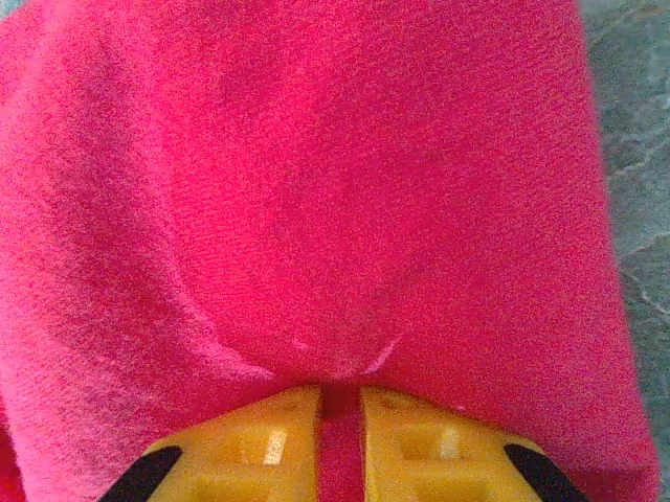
> How far is pixel (76, 328) away from pixel (329, 88)? (in inches) Roughly is fine. Return JSON.
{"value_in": 3}
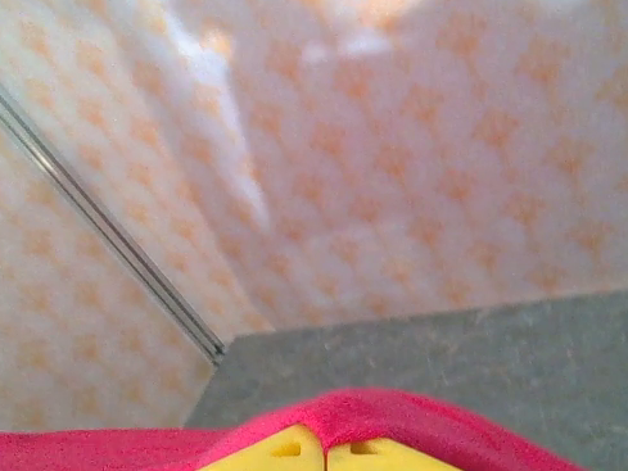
> How far is pixel (338, 345) away from pixel (177, 140)? (in inches) Roughly is fine. Return JSON.
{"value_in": 17}
